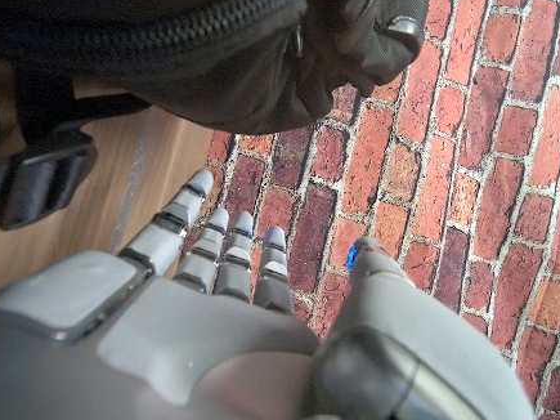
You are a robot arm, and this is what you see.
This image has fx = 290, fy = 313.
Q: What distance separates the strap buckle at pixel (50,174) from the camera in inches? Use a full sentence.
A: The estimated depth of the strap buckle at pixel (50,174) from the camera is 3.9 in.
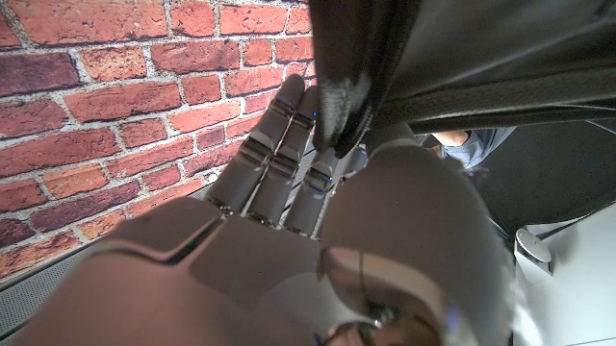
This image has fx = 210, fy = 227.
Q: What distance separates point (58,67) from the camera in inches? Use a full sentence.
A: The estimated depth of point (58,67) from the camera is 13.2 in.
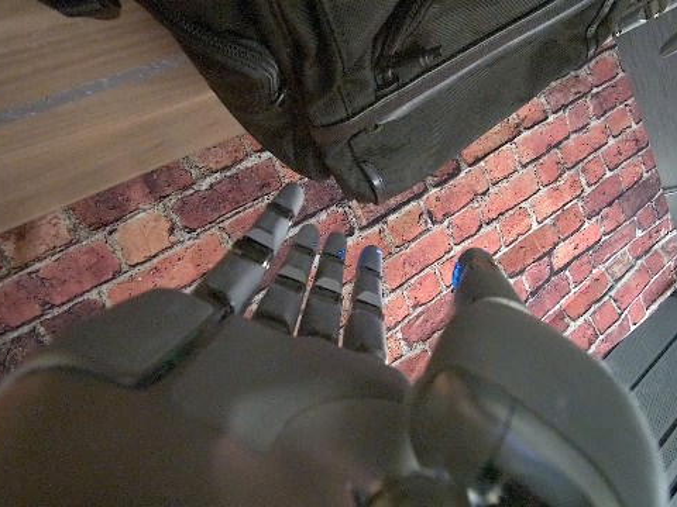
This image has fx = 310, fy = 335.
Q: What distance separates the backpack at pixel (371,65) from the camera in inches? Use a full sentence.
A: The estimated depth of the backpack at pixel (371,65) from the camera is 7.0 in.
